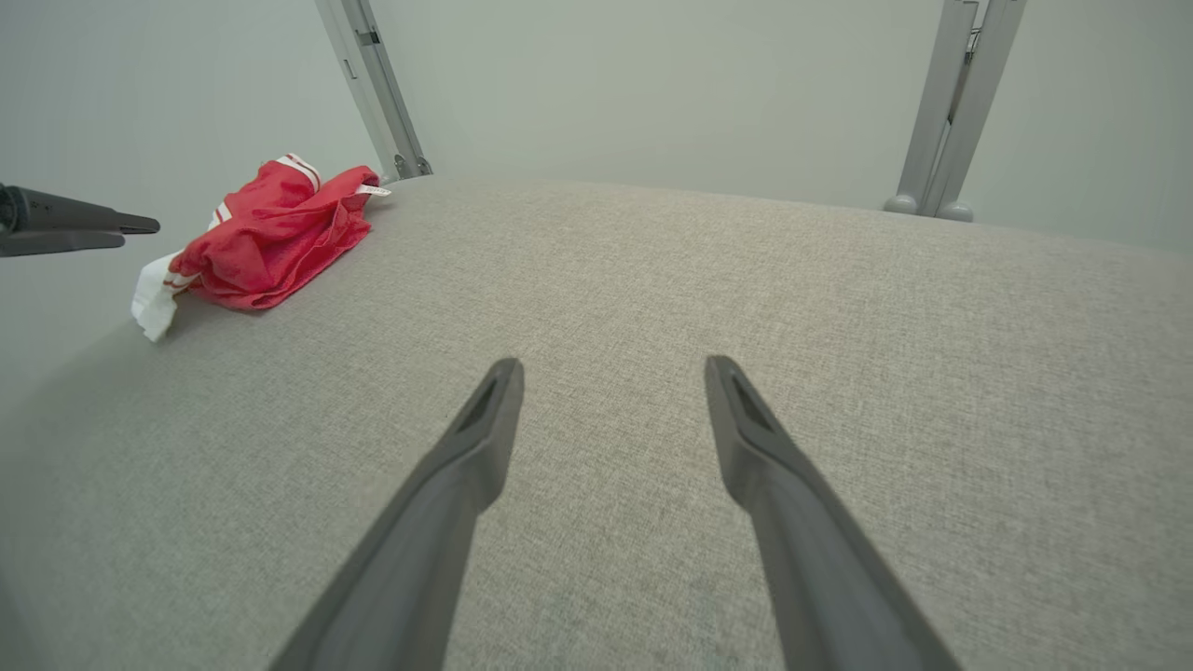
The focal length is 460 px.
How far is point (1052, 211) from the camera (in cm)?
54.3
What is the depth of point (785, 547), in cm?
6.8
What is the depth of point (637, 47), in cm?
68.8
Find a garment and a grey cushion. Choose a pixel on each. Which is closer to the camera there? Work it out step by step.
Garment: pixel (287, 222), depth ≈ 37.0 cm
Grey cushion: pixel (963, 352), depth ≈ 21.2 cm
Comparison: 21.2 < 37.0
Closer to the camera: grey cushion
